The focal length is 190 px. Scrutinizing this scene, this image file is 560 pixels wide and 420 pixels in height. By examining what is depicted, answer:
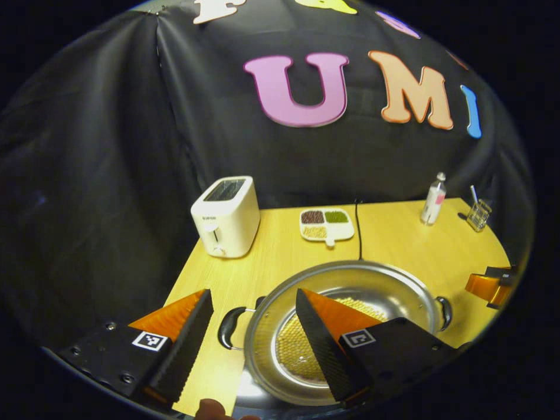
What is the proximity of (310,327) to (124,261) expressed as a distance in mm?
386

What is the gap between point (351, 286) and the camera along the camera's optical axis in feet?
0.856

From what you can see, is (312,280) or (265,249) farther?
(265,249)

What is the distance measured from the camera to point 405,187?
1.976 feet

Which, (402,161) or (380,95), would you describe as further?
(402,161)

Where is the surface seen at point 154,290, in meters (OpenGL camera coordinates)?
(-0.300, -0.228, -0.347)

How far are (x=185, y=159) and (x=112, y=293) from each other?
52.3cm

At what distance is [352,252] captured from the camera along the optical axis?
46.1 cm

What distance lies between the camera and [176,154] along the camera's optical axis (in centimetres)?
51.6

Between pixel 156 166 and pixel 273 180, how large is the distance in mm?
366

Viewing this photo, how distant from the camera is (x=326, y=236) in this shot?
0.510 m

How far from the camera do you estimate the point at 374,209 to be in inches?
25.06

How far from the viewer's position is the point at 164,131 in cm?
44.9

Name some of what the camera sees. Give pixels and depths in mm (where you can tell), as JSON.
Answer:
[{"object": "dark loop handle", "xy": [230, 327]}, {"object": "light wooden table", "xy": [405, 239], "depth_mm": 477}, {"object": "white toaster", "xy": [226, 216], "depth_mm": 385}]

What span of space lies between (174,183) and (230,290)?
1.254ft

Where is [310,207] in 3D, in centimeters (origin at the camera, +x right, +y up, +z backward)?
(11.0, 0.8, -66.5)

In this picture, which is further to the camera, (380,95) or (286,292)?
(380,95)

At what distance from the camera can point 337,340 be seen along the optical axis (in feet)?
0.226
